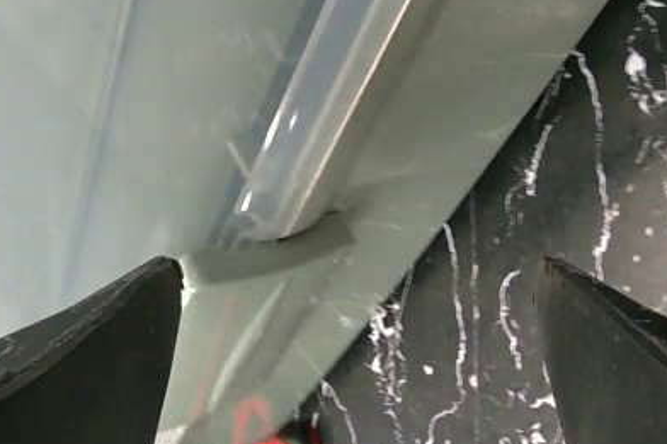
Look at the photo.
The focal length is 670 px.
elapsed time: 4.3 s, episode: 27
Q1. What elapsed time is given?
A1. 4.3 s

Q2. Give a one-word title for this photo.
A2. Panel

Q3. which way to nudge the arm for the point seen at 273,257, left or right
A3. left

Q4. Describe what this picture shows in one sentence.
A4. A close-up between two dark gripper fingers shows a pale grey-green panel with a clear, shiny strip, resting over a black surface with white marbled streaks.

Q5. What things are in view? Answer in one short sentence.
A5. Two dark gripper fingers, a grey-green panel with a clear strip along it, and a black surface with white streaks.

